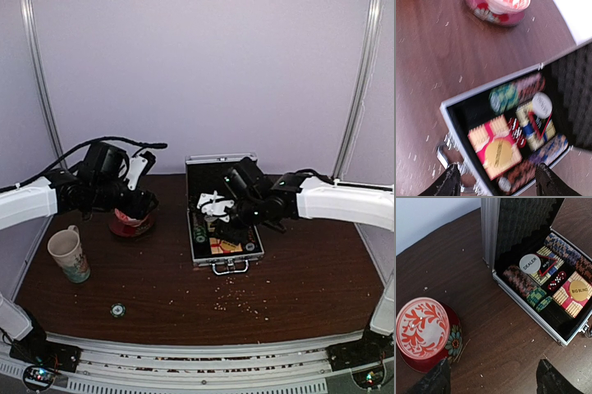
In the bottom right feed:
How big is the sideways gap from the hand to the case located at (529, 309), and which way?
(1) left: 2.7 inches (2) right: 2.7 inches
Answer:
(2) right: 2.7 inches
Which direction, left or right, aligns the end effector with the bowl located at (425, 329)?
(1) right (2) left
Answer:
(2) left
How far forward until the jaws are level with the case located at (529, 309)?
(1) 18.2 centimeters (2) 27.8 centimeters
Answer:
(1) 18.2 centimeters
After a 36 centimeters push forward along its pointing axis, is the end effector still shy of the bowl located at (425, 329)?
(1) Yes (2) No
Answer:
(2) No
